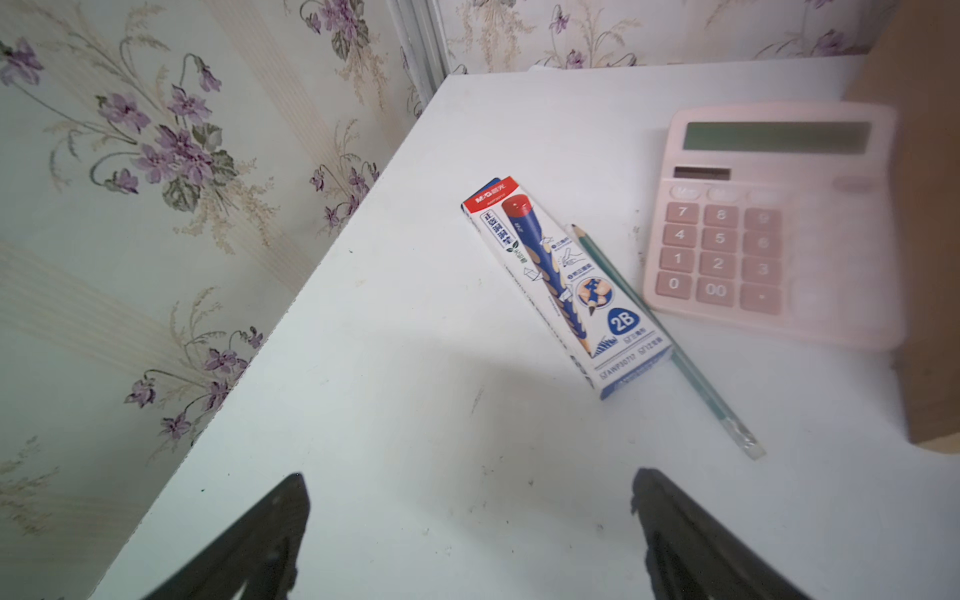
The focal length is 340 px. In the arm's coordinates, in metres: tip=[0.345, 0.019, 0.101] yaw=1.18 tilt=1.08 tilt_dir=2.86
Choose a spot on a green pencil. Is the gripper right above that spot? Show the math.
Green pencil: pixel (711, 398)
Spot straight below the gripper: (514, 513)
Error right in the picture ≈ 0.111 m
Error up in the picture ≈ 0.048 m
Picture right, in the arm's axes = (cos(yaw), sin(yaw)) = (cos(1.18), sin(1.18)) = (0.381, 0.925)
Picture up, in the arm's axes = (-sin(yaw), cos(yaw)) = (-0.925, 0.381)
Move = error right * picture right + error up * picture up = 0.111 * (0.381, 0.925) + 0.048 * (-0.925, 0.381) = (-0.002, 0.121) m
Target = tip + move = (0.345, 0.019) + (-0.002, 0.121) = (0.343, 0.140) m
Length of the move = sqrt((-0.002)^2 + 0.121^2) = 0.121 m
Lined up (within 0.02 m)? 0.121 >= 0.02, so no
